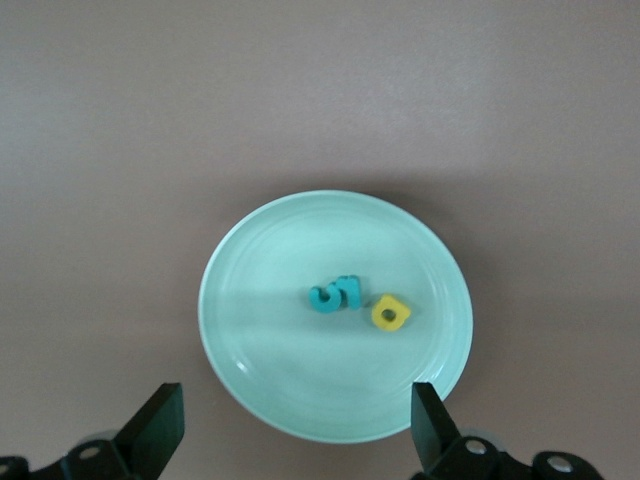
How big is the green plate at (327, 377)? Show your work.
Physical span ≈ 19.4 cm
Edges: (199, 317), (471, 317)
Apparent span = 471 − 199 = 272 px
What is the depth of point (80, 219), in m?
0.31
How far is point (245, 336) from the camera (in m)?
0.30
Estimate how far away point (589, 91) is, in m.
0.25
